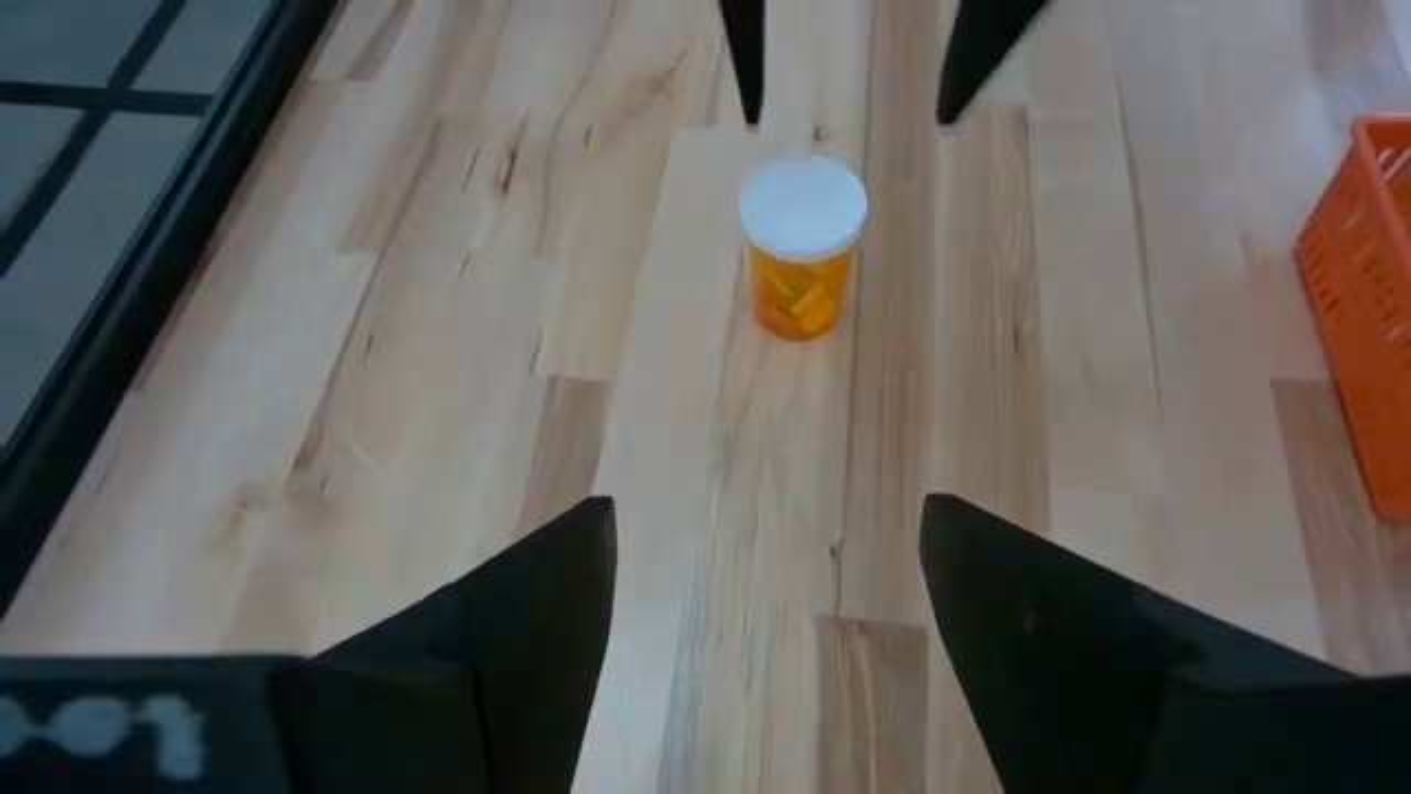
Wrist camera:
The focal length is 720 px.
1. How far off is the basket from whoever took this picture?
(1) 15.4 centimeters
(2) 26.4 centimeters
(2) 26.4 centimeters
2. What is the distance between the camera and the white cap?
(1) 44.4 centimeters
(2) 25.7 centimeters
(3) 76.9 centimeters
(2) 25.7 centimeters
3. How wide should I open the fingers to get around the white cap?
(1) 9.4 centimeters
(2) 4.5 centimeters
(2) 4.5 centimeters
